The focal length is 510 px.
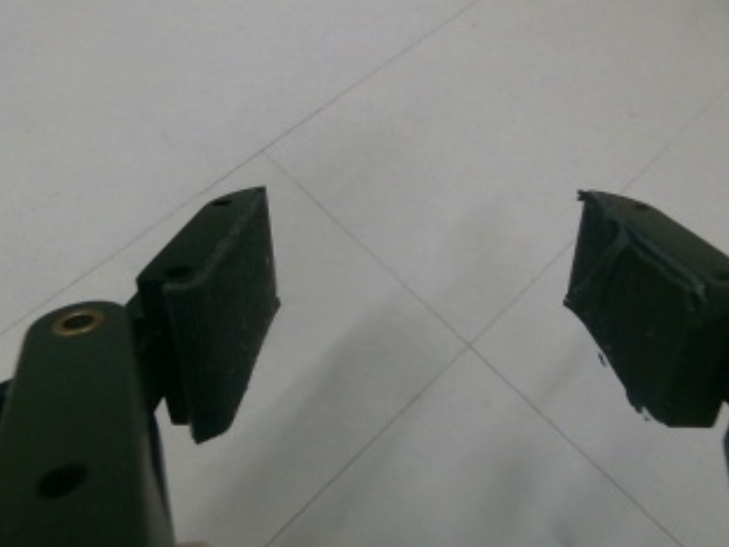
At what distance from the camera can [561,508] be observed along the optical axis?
118 mm

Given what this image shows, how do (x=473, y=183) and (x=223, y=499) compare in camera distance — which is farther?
(x=473, y=183)

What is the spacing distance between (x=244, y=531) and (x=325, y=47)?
161 mm

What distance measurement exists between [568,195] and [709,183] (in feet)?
0.148

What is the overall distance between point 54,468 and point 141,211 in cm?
12.0

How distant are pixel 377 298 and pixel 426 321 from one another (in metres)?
0.015

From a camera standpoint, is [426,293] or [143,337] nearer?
[143,337]

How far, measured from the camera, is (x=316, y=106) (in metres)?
0.177

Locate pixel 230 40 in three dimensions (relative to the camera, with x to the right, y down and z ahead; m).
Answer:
(-0.050, -0.088, 0.193)

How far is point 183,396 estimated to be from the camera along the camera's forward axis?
0.086 m

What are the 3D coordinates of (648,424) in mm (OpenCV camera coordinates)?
(72, 38, 124)

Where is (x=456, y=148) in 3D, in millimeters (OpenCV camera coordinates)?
(31, -41, 165)

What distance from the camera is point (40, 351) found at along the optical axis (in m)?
0.072

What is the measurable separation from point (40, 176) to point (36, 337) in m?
0.121

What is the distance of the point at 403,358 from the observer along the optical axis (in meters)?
0.137

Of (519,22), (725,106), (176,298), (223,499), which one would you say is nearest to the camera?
(176,298)

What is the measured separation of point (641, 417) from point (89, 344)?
0.124m

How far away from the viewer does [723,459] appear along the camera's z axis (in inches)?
4.69

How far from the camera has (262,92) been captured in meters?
0.181

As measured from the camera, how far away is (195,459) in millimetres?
129

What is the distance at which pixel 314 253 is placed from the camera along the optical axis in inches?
6.00

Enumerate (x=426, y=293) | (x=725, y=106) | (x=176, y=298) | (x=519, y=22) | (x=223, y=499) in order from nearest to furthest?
(x=176, y=298)
(x=223, y=499)
(x=426, y=293)
(x=725, y=106)
(x=519, y=22)
